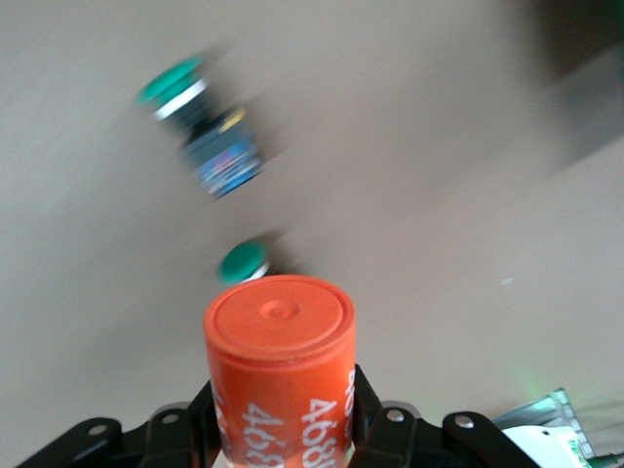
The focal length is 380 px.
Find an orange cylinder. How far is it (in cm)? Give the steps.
Position in the image: (280, 331)
Endpoints: (211, 371), (354, 371)
Apparent span = 354 - 211 = 143 px
True span: about 4.3 cm
Distance = focal length * true span / apparent span = 380 * 4.3 / 143 = 11.4 cm
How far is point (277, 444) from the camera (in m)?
0.109
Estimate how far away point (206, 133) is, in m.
0.226
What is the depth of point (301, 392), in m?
0.103
